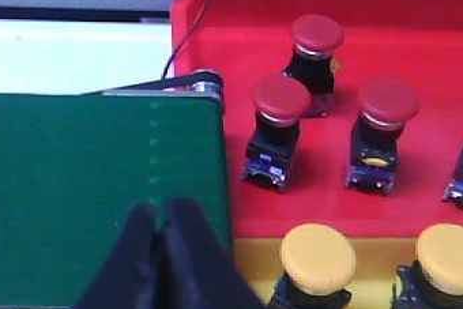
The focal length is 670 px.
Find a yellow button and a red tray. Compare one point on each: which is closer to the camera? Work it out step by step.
Yellow button: at (316, 253), depth ≈ 33.7 cm
Red tray: at (462, 45), depth ≈ 57.9 cm
Comparison: 33.7 < 57.9
Closer to the camera: yellow button
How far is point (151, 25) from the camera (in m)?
0.602
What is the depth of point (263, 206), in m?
0.450
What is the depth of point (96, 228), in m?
0.358
